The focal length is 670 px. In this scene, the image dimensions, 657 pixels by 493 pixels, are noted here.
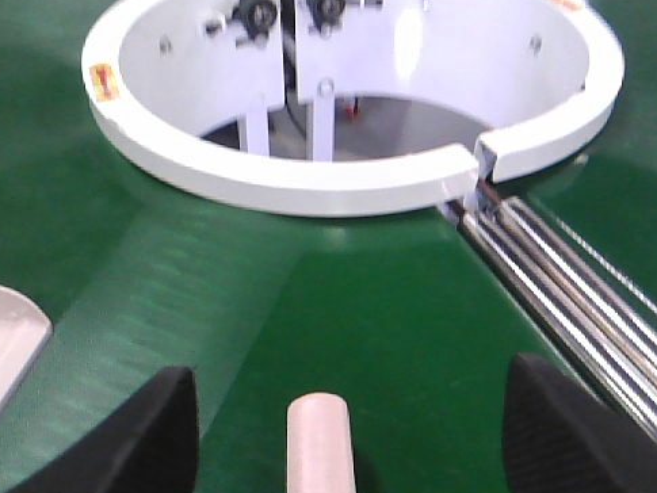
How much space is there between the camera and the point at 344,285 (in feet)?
1.884

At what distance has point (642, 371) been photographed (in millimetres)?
512

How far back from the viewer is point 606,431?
0.097m

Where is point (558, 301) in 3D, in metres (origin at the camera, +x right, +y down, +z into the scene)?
(0.196, 0.047, 0.565)

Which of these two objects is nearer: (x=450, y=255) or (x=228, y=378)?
(x=228, y=378)

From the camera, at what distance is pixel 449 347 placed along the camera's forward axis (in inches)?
20.73

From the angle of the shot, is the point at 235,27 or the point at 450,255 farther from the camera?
the point at 235,27

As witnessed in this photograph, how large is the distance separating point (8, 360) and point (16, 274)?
0.097 m

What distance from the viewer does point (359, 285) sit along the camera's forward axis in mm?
575

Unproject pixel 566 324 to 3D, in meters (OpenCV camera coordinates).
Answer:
(0.195, 0.064, 0.546)

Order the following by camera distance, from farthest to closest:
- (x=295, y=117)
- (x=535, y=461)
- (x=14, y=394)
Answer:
(x=295, y=117)
(x=14, y=394)
(x=535, y=461)

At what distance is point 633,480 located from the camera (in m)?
0.084

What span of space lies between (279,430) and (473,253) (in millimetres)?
246

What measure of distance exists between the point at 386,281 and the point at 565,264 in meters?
0.164

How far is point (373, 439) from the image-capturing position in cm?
46.7

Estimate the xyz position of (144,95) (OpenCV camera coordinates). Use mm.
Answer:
(-228, -188, 841)

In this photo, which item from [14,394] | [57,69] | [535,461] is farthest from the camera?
[57,69]

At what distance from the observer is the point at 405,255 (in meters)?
0.602

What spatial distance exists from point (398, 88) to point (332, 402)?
0.802 meters

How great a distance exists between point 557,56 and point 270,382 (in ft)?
2.102

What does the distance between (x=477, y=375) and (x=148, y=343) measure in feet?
0.835

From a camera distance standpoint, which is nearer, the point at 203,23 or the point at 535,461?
the point at 535,461

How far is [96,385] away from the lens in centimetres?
49.8
